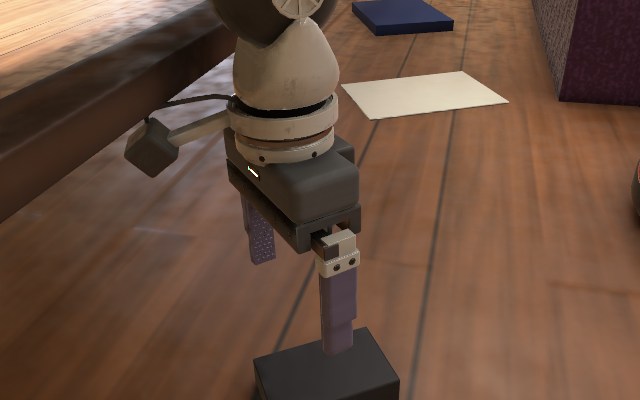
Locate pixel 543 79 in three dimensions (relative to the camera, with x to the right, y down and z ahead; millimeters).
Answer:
(472, -254, 1183)

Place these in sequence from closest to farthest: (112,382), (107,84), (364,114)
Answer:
(107,84), (112,382), (364,114)

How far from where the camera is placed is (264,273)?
641 millimetres

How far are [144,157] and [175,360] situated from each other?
0.883ft

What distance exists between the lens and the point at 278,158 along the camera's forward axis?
33.6 cm

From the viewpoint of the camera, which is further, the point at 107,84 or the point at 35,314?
the point at 35,314

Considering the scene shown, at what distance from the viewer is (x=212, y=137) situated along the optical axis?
3.195 ft

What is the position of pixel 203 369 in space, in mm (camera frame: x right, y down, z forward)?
(-108, 157, 520)

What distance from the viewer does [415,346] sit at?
0.537 m

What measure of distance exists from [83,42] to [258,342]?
4.284 ft

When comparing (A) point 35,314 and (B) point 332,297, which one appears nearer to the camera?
(B) point 332,297

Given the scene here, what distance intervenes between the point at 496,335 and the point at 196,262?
0.344 m

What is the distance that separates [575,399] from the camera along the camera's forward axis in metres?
0.479

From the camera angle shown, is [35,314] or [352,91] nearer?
[35,314]

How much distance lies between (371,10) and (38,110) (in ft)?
4.998

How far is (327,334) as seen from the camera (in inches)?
14.59

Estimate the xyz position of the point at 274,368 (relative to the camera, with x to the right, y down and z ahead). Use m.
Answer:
(-0.039, 0.145, 0.482)

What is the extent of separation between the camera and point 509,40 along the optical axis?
4.752ft

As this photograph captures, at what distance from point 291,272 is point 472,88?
67.7 cm

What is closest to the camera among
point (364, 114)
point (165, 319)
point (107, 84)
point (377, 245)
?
point (107, 84)

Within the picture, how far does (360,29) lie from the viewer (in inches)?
62.65

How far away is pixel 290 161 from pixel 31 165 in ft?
0.482

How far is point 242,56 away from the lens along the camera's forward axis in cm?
33.9
